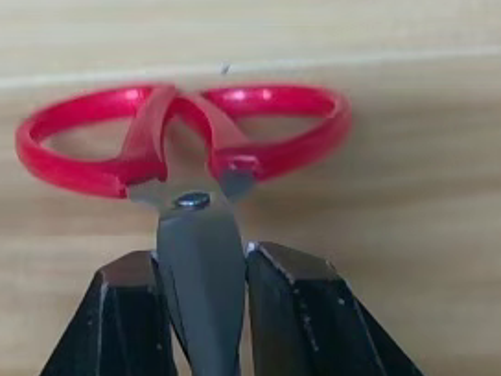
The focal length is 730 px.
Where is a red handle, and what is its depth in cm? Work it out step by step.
Pixel: (151, 104)
Edges: (19, 154), (348, 114)
Apparent size = sqrt((348 - 19)**2 + (154 - 114)**2) = 331 px
Physical size ~ 9.1 cm
Distance from the camera = focal length * physical size / apparent size = 730 * 9.1 / 331 = 20.1 cm
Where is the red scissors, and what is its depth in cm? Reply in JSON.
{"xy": [201, 244], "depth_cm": 10.3}
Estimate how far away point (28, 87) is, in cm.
23.8
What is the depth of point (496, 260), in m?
0.20
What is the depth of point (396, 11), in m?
0.24
